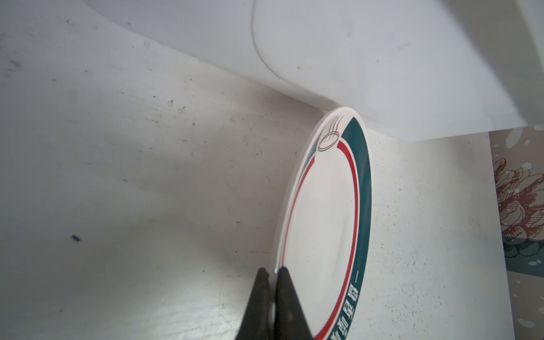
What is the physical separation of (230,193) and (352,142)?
0.11 meters

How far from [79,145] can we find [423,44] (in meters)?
0.17

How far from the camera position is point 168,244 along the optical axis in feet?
0.38

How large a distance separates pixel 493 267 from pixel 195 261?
26.78 inches

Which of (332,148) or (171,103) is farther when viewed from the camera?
(332,148)

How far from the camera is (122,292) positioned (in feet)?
0.34

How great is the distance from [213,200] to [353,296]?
0.516 ft

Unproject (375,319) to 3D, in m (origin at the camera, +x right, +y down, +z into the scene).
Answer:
(0.111, 0.150, 0.218)

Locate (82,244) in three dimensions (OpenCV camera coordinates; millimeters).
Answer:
(-92, 34, 97)

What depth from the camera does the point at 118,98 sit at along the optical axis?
0.362 ft

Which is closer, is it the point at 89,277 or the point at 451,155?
the point at 89,277

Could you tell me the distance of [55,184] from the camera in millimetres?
93

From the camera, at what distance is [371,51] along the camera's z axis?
0.09 meters

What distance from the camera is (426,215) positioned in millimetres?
314

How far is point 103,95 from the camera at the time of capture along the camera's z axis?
0.11 metres

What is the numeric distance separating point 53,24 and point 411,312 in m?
0.41

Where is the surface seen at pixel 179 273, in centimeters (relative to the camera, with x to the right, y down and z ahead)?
(-5.5, 5.7, 11.8)

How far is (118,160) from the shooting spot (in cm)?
10.7

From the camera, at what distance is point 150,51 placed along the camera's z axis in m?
0.12

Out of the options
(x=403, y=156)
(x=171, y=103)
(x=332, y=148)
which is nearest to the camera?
(x=171, y=103)

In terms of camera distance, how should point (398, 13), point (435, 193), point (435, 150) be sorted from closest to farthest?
point (398, 13) → point (435, 193) → point (435, 150)

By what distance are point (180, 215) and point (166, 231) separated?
0.01 meters

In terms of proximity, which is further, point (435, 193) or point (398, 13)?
point (435, 193)
